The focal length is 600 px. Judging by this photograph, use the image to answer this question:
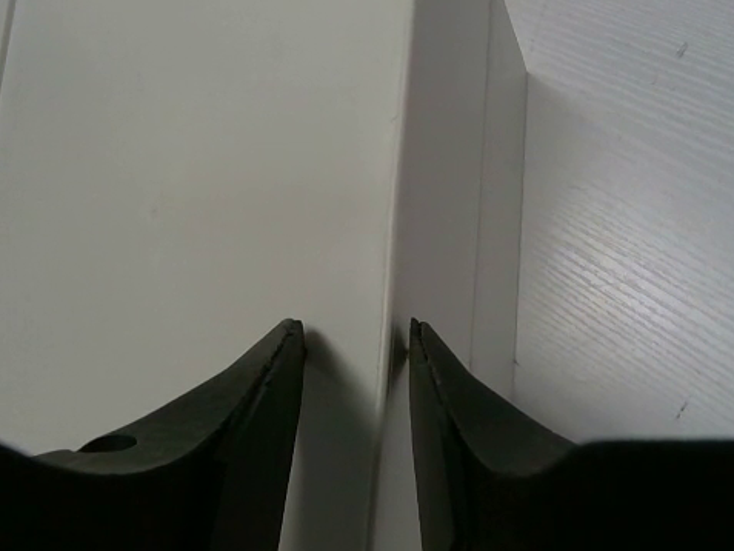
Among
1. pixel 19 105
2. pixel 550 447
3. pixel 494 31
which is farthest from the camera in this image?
pixel 494 31

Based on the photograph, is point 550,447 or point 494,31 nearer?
point 550,447

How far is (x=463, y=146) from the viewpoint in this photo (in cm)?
19.3

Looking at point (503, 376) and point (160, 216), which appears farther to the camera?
point (503, 376)

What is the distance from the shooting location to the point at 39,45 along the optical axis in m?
0.204

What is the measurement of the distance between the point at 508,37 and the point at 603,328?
0.136 m

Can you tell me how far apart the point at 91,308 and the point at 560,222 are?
0.205 metres

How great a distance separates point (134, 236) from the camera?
17.4 centimetres

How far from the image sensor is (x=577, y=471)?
1.33 inches

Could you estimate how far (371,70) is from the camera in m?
0.153

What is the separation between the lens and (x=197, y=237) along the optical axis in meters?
0.165

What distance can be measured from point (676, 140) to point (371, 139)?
0.608 feet

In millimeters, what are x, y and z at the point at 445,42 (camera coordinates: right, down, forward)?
(23, -68, 175)

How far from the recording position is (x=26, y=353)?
183mm

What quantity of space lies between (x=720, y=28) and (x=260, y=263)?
0.806ft

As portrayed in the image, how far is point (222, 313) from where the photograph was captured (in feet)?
0.519

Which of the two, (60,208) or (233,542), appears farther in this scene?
(60,208)

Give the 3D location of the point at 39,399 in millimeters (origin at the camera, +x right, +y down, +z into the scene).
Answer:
(-96, 36, 178)

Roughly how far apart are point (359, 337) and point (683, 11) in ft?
0.803

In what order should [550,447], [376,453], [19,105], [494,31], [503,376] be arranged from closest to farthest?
[550,447] → [376,453] → [19,105] → [494,31] → [503,376]

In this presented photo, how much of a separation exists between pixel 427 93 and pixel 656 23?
7.24 inches

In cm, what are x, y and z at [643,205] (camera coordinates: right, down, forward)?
(12.6, -3.2, 27.0)

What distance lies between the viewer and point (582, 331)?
0.272 meters
